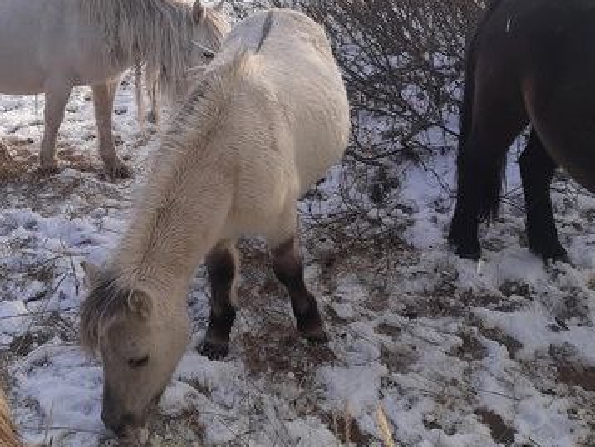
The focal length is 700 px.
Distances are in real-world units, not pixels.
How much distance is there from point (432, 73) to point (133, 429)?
12.8 feet

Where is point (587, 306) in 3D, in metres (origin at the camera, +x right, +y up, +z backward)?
(1.58, -0.44, -4.13)

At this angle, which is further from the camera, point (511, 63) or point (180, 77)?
point (180, 77)

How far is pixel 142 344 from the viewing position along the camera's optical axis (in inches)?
103

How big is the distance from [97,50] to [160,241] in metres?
3.03

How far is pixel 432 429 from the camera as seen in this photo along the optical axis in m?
3.28

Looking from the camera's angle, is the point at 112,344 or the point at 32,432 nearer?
the point at 112,344

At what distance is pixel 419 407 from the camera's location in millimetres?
3386

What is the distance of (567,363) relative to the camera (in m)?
3.76

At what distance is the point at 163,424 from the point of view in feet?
10.3

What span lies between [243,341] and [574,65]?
213cm

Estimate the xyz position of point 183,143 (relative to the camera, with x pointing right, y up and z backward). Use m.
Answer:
(-0.48, 0.34, -2.91)

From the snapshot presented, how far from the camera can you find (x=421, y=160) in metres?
5.60

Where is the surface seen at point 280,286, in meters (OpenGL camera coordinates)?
(-0.11, -0.37, -4.23)

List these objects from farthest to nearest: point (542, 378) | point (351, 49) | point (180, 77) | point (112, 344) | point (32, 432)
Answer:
point (351, 49)
point (180, 77)
point (542, 378)
point (32, 432)
point (112, 344)

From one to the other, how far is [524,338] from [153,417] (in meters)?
1.98

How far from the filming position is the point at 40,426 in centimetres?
308

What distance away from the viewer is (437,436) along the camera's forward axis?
324cm

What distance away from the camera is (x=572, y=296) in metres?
4.21

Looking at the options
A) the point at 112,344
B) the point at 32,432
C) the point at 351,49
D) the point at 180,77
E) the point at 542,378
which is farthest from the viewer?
the point at 351,49

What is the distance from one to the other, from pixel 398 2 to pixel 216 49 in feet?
5.17

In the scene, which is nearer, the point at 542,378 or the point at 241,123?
the point at 241,123

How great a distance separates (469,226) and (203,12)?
2409mm
